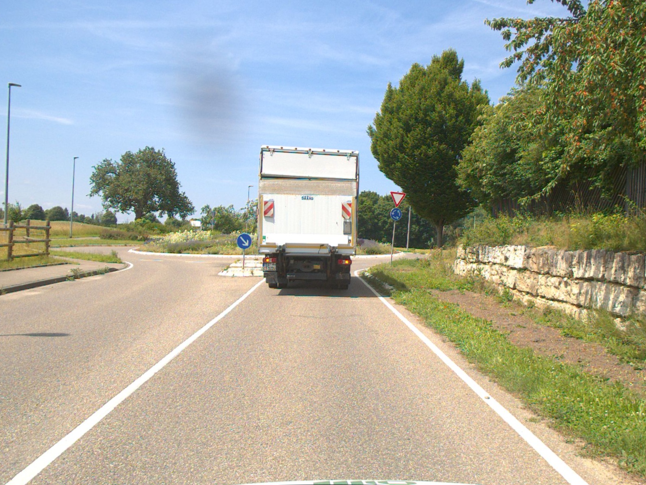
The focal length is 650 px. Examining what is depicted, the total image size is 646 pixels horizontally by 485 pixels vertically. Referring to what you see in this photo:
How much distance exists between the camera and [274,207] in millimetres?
16388

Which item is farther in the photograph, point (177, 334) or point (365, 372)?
point (177, 334)

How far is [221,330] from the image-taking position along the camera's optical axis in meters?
10.3

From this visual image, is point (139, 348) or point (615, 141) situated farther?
point (615, 141)

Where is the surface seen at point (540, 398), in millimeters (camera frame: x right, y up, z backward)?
(2092, -1434, -6276)

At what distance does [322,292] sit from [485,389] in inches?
436

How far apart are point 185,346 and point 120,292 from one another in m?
8.67

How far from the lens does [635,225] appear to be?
41.7 ft

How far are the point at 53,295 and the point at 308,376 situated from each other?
10170 mm

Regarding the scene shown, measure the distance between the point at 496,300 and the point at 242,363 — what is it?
1035 centimetres

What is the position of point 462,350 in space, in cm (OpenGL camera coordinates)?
(196, -144, -912)

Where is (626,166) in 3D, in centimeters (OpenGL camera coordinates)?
(706, 169, -1509)

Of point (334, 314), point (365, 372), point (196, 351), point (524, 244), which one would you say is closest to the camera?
point (365, 372)

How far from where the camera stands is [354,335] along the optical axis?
10234 millimetres

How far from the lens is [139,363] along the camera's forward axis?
7.61 m

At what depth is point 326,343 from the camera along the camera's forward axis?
9374mm

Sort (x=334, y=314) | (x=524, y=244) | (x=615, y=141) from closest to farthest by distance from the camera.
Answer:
1. (x=334, y=314)
2. (x=615, y=141)
3. (x=524, y=244)

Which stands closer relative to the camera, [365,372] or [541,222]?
[365,372]

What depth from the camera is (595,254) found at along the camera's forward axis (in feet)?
38.7

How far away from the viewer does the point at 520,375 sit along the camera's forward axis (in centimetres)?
694

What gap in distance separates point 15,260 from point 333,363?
18504mm

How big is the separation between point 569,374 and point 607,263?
4742 mm

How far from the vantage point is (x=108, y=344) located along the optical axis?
28.6ft
